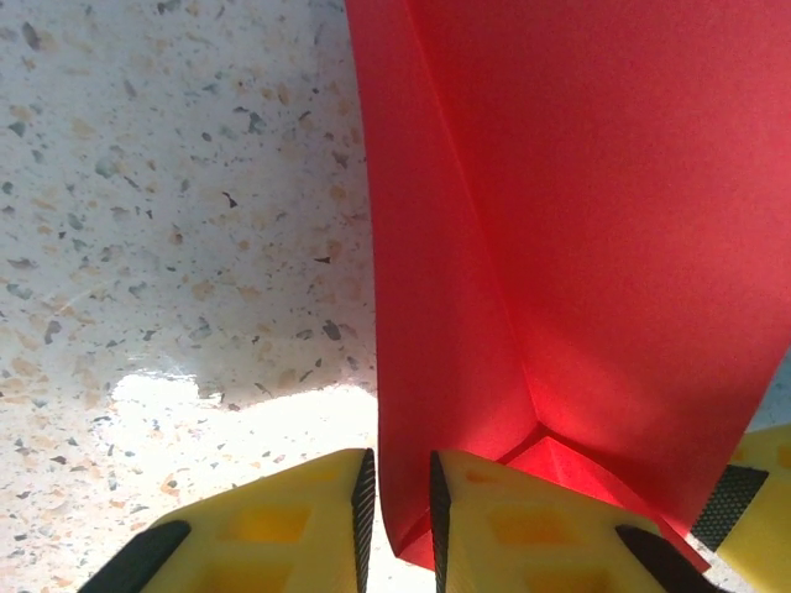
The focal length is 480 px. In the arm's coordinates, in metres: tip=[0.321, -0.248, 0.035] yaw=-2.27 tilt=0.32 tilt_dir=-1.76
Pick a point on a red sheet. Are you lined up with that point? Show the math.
Red sheet: pixel (581, 159)
Spot straight below the gripper: (388, 441)
Gap right in the image ~ 0.033 m
Gap up in the image ~ 0.058 m
Image right, in the arm's axes = (cos(yaw), sin(yaw)) = (cos(-2.27), sin(-2.27)) = (-0.644, -0.765)
Image up, in the arm's axes = (-sin(yaw), cos(yaw)) = (0.765, -0.644)
Move = gap right * image right + gap up * image up = 0.033 * (-0.644, -0.765) + 0.058 * (0.765, -0.644) = (0.023, -0.063) m
Target = tip + move = (0.321, -0.248) + (0.023, -0.063) = (0.344, -0.311) m
Length of the move = sqrt(0.023**2 + (-0.063)**2) = 0.067 m
Lined up (within 0.02 m)? 0.067 >= 0.02, so no
